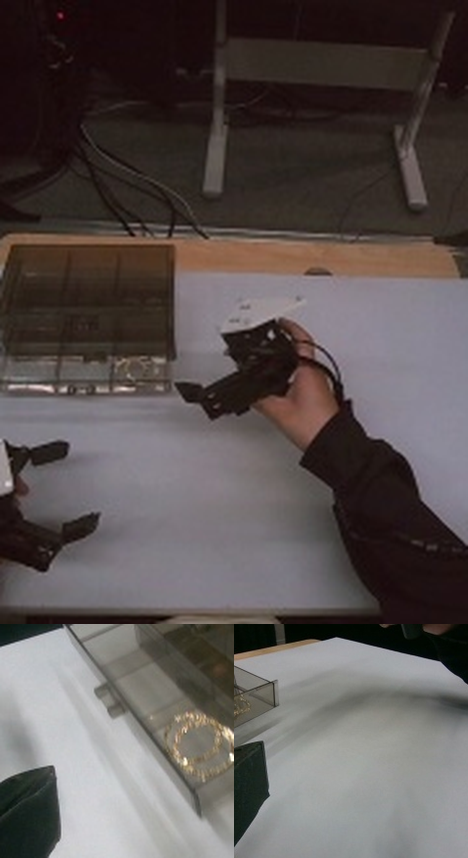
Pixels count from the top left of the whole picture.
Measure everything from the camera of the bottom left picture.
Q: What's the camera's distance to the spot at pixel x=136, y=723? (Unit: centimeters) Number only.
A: 22.2
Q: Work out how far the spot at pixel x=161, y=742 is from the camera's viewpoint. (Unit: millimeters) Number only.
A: 275
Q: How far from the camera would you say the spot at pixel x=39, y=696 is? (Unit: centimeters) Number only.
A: 34.4
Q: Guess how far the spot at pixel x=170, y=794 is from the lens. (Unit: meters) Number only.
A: 0.239
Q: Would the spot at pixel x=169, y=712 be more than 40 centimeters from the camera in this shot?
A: No
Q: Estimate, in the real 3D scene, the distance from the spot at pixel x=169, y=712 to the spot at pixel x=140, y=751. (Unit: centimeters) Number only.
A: 5.0
